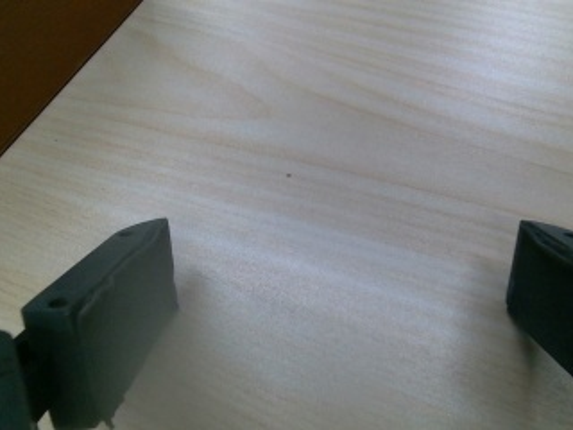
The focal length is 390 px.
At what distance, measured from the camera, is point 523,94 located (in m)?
0.135

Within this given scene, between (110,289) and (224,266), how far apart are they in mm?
46

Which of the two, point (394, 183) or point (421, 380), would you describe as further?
point (394, 183)

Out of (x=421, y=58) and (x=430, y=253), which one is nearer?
(x=430, y=253)

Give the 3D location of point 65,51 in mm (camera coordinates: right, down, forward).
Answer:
(-81, -60, 146)

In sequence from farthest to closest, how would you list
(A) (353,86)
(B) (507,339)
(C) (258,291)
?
(A) (353,86), (C) (258,291), (B) (507,339)

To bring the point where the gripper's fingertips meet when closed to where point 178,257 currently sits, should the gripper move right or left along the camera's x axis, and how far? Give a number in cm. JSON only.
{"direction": "left", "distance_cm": 4.3}

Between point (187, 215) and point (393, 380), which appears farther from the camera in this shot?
point (187, 215)

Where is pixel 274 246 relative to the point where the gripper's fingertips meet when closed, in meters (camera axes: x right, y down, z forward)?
(-0.018, 0.003, 0.002)

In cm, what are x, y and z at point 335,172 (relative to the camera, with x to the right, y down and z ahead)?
(1.6, -1.3, 12.4)

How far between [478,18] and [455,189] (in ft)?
0.279

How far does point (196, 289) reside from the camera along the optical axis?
0.320ft

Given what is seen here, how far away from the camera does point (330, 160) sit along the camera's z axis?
0.126 meters

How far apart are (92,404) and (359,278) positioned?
6.9 centimetres

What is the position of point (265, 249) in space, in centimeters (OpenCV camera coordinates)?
(-0.6, 1.0, 11.3)

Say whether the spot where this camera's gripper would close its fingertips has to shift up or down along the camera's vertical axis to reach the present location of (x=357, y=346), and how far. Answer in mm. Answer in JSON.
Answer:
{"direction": "down", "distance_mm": 28}

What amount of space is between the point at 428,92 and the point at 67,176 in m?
0.126

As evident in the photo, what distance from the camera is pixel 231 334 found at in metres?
0.103

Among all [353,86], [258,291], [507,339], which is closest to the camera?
[507,339]

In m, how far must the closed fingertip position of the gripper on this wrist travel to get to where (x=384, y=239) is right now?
0.014

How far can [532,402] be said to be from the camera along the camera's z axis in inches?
3.48

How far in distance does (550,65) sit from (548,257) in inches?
4.20

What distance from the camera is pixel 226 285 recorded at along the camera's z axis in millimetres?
107

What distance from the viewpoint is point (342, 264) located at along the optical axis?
4.33 inches

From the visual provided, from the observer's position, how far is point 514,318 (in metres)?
0.086

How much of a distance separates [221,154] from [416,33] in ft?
0.306

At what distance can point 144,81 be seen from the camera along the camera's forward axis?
146 millimetres
